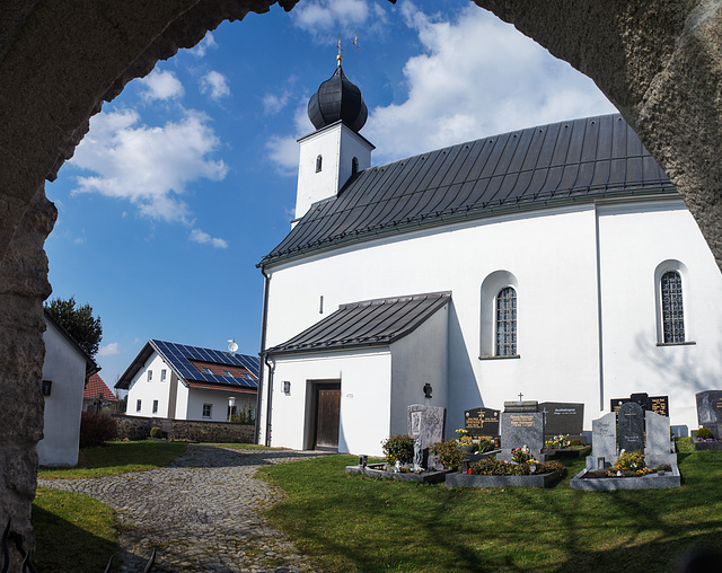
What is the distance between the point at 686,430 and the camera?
1577 cm

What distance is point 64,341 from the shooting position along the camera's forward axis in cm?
1262

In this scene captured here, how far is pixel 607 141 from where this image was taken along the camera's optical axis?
20.0 m

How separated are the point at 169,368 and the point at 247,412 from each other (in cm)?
521

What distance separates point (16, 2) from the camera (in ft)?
7.95

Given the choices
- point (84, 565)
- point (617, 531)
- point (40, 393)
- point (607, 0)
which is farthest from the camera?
point (617, 531)

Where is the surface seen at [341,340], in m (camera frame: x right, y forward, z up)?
(-0.61, 18.67, -1.65)

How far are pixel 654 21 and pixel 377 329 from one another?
16.9m

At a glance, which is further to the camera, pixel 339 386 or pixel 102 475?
pixel 339 386

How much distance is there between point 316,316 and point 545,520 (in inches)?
639

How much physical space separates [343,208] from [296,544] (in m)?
19.8

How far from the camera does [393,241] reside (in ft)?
71.9

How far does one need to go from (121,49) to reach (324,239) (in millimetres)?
21281

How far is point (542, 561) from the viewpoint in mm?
6465

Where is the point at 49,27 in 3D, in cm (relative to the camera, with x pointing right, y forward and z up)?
(-128, 249, 106)

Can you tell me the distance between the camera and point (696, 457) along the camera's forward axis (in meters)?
11.4

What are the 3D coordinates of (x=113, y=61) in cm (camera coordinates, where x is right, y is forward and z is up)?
(-108, 265, 98)

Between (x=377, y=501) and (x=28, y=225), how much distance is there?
7.48 m

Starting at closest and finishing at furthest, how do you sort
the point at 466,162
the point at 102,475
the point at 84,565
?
the point at 84,565, the point at 102,475, the point at 466,162

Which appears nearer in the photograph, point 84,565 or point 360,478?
point 84,565

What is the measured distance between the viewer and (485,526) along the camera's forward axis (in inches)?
319

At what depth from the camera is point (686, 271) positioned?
56.1 feet

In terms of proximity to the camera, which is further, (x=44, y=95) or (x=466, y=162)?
(x=466, y=162)
